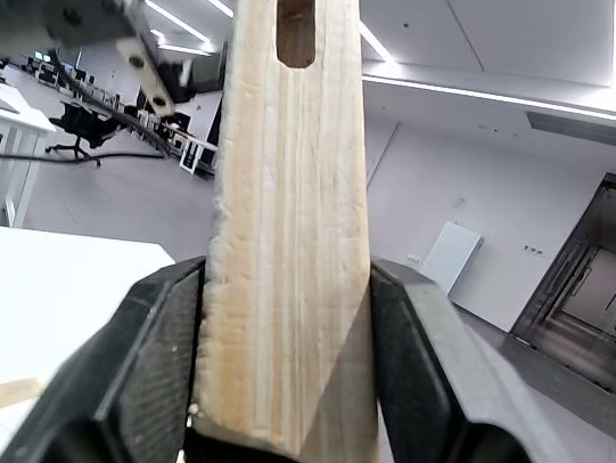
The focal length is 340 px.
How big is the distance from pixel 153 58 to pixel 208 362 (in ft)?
0.535

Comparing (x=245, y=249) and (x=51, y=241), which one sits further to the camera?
(x=51, y=241)

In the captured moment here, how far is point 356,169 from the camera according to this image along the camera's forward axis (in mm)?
96

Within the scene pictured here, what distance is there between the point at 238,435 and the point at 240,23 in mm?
111

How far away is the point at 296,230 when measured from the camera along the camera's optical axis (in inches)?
3.45

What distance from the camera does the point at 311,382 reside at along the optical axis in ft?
0.250

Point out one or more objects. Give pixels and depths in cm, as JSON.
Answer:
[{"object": "slotted leg", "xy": [290, 168], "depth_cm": 9.3}]

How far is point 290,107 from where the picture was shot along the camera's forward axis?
99 mm

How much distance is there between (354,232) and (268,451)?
0.054 meters

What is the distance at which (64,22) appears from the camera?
143 millimetres

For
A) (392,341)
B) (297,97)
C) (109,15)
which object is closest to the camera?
(392,341)

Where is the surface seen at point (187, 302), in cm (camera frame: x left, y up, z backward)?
(2.7, -1.6, -7.6)

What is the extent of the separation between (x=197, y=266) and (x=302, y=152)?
4.1 centimetres

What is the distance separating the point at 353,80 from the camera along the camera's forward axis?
4.14 inches

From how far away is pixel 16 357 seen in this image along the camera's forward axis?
0.395m

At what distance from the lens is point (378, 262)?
3.63 inches

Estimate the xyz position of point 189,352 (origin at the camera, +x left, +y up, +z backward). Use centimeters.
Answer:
(2.7, -2.8, -7.7)

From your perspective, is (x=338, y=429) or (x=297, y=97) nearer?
(x=338, y=429)
